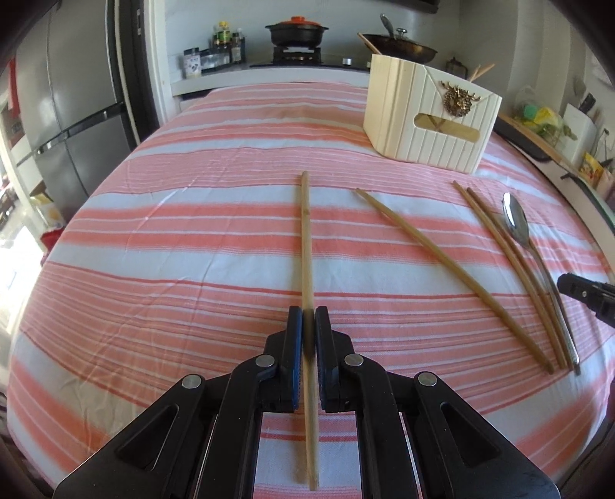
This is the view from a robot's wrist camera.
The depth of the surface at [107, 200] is 19.7 centimeters.
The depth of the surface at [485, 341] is 11.2 centimeters.
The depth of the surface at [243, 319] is 12.3 centimeters.
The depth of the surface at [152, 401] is 8.6 centimeters.
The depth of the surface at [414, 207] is 19.4 centimeters.
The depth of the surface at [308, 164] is 23.2 centimeters.
